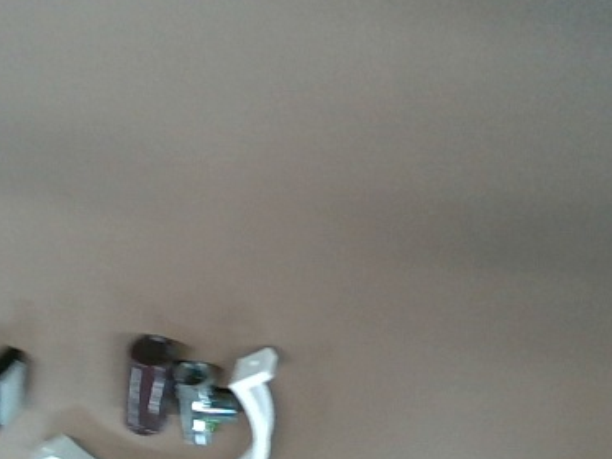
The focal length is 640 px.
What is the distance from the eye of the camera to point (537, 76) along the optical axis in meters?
0.31

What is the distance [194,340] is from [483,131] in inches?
8.10

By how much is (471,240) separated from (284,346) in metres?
0.13

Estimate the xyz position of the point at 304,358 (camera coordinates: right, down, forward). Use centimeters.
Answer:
(-0.1, 8.1, 39.3)

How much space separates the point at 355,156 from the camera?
33.4cm

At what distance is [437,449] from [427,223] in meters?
0.17

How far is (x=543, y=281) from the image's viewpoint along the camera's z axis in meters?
0.36

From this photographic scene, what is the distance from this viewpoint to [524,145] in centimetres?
32.9

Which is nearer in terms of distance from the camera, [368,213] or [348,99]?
[348,99]

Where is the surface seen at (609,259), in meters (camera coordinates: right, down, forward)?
(0.166, 0.017, 0.355)

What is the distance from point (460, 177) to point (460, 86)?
0.154 feet

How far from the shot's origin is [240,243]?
0.36m

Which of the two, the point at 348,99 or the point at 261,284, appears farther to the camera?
the point at 261,284

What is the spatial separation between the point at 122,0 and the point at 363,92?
121mm

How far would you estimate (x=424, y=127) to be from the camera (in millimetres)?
326

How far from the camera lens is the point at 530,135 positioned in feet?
1.07

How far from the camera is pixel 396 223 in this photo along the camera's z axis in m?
0.35

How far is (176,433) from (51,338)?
0.354 ft

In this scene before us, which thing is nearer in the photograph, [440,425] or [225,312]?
[225,312]

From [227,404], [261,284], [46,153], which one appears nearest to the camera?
[46,153]

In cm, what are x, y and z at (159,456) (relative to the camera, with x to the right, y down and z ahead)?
(-10.5, 16.3, 43.8)

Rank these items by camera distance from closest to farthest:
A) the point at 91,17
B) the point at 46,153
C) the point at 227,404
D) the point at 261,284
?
the point at 91,17 → the point at 46,153 → the point at 261,284 → the point at 227,404

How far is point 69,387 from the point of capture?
1.350 feet
